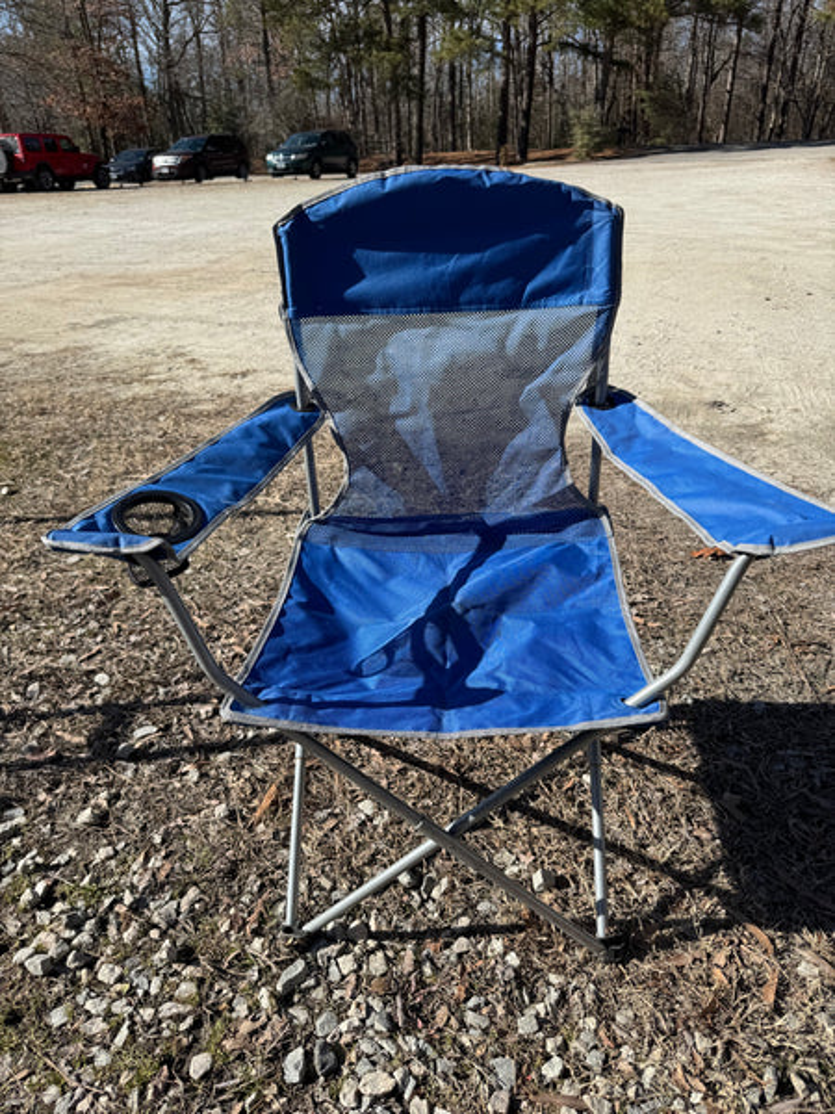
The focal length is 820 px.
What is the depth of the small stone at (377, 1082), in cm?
133.9
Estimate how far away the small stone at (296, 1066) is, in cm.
136.3
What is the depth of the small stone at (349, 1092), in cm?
132.7
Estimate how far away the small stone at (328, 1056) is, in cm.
136.9
